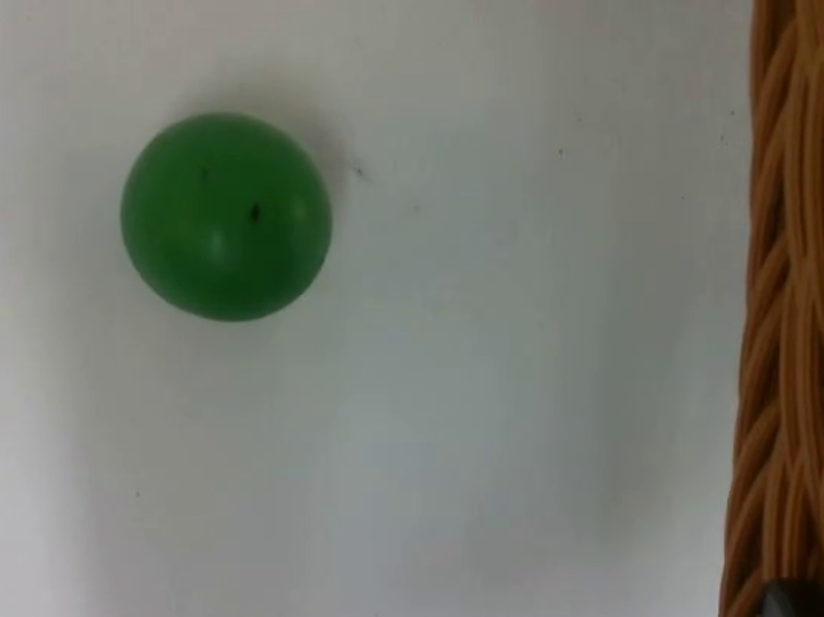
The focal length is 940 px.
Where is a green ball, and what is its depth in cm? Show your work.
Pixel: (227, 207)
Edge pixels: (121, 217), (330, 217)
Apparent size = 330 - 121 = 209 px
Real size ~ 4.3 cm
Depth = focal length * real size / apparent size = 940 * 4.3 / 209 = 19.3 cm
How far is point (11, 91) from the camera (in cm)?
20.0
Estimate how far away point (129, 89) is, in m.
0.211
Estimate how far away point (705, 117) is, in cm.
29.5
